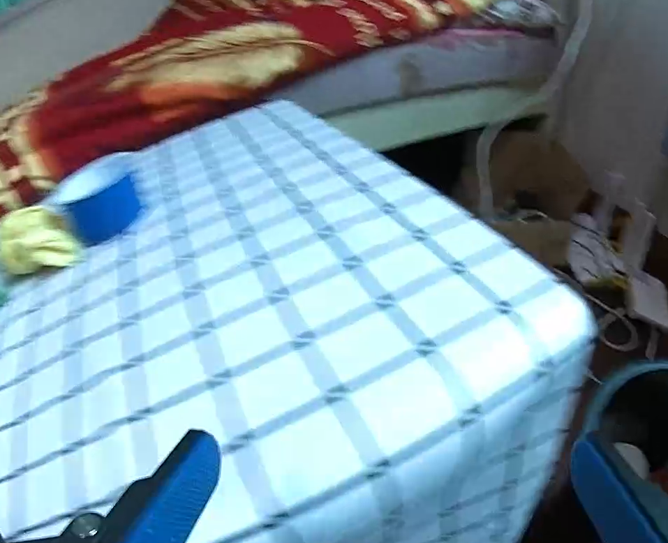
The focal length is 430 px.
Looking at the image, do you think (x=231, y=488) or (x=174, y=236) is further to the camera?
(x=174, y=236)

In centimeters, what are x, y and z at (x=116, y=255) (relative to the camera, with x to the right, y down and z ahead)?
(-17.6, -1.7, 31.2)

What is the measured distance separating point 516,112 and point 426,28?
345 millimetres

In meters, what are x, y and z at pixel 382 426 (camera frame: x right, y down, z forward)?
(0.019, 0.063, 0.164)

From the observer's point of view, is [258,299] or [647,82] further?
[647,82]

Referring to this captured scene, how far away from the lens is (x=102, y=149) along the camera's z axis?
52.5 cm

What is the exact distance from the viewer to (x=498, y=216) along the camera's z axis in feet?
3.131

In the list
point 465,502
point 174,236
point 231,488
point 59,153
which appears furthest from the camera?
point 59,153

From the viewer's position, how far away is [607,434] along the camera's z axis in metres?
0.427

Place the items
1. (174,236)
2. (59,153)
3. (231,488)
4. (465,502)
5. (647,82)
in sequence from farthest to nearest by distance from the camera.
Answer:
(647,82) → (59,153) → (174,236) → (465,502) → (231,488)

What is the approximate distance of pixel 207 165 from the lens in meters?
0.413

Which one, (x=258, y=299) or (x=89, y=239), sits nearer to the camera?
(x=258, y=299)

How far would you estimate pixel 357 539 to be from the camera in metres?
0.165

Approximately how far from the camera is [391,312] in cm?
21.0

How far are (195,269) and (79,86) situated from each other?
543mm

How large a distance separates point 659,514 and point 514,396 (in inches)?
4.65

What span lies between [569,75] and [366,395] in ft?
3.455

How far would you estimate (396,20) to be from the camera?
0.647m

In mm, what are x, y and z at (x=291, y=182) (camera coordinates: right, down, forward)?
(-35, -72, 341)

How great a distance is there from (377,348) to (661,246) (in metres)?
0.952

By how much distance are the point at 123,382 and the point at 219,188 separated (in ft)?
0.660

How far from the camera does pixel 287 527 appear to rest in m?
0.143

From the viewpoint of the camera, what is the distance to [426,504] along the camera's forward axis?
19.3 cm
